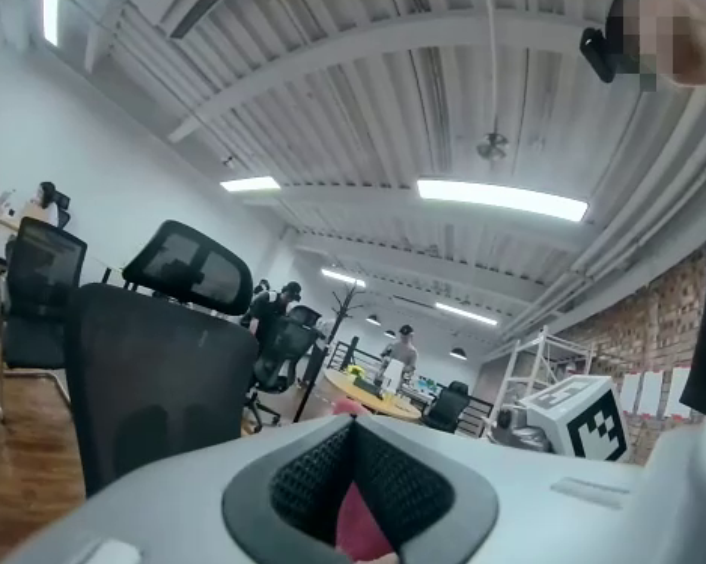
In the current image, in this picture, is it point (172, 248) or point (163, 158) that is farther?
point (163, 158)

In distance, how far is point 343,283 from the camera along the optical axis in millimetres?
5047

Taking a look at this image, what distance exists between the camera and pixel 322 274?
5.16 m

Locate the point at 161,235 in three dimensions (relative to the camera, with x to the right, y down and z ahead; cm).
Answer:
(-39.7, -10.7, 39.3)

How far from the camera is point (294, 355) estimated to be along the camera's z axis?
1973 mm

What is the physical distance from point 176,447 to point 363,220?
3.72 metres

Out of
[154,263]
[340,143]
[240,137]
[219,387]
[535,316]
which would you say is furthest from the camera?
[535,316]

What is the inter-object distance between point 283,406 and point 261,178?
9.070 ft

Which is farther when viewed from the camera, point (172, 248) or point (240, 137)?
point (240, 137)

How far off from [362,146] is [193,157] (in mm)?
2806

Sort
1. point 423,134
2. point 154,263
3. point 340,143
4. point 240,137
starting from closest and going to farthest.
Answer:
point 154,263, point 423,134, point 340,143, point 240,137

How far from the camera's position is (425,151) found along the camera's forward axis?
202.7 cm

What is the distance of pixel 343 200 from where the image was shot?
3.01 m

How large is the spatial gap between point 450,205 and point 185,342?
259.6cm

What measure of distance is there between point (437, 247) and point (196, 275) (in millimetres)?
3577

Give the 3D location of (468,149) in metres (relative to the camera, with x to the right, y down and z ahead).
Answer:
(1.020, -1.195, 1.791)

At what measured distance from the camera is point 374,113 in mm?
1844

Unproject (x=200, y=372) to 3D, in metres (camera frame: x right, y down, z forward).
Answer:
(-0.385, 0.221, 0.481)

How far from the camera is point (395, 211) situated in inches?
106.44

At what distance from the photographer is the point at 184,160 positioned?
295.1 cm

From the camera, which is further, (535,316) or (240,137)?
(535,316)

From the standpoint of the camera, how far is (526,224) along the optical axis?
6.483ft

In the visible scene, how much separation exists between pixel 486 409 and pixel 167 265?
5691 millimetres
